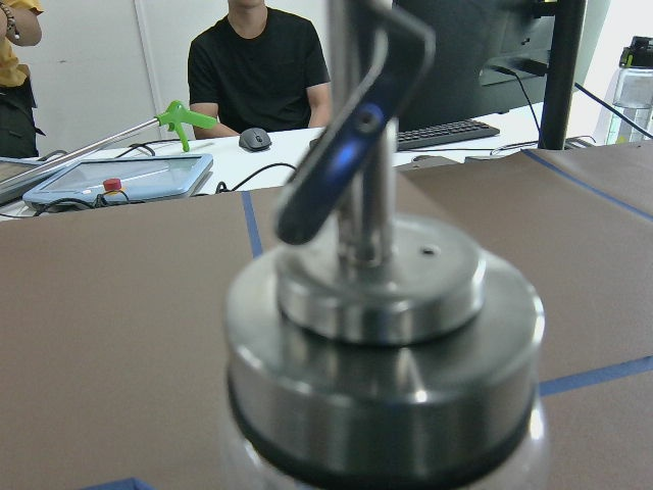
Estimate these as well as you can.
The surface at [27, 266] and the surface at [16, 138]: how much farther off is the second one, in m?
0.827

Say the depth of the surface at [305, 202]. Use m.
0.118

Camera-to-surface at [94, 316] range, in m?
0.373

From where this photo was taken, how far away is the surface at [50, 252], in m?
0.474

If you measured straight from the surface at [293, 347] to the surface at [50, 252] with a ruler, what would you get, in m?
0.443

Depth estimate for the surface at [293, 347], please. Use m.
0.123

